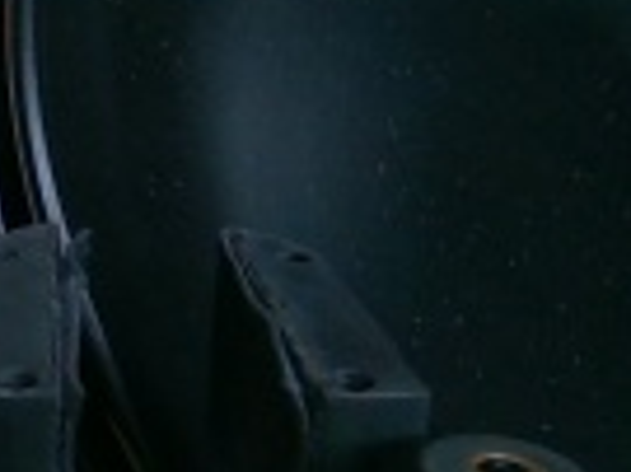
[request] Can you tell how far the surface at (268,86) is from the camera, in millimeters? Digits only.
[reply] 175
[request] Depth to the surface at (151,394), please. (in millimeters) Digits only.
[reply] 101
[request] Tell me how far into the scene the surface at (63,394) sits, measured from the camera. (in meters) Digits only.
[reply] 0.079
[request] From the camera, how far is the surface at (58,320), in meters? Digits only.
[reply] 0.084
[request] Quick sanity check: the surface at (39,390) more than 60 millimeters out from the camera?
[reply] yep
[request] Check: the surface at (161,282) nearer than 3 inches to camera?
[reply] nope
